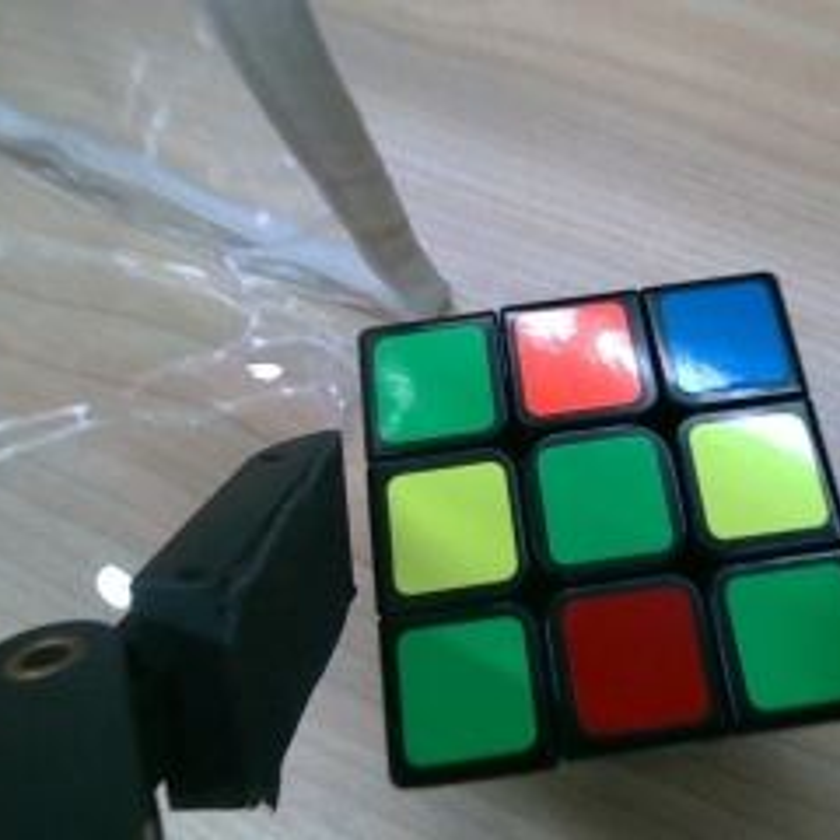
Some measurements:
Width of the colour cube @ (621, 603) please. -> 5.5 cm, roughly.
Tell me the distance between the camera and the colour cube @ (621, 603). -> Estimated at 8.6 cm.
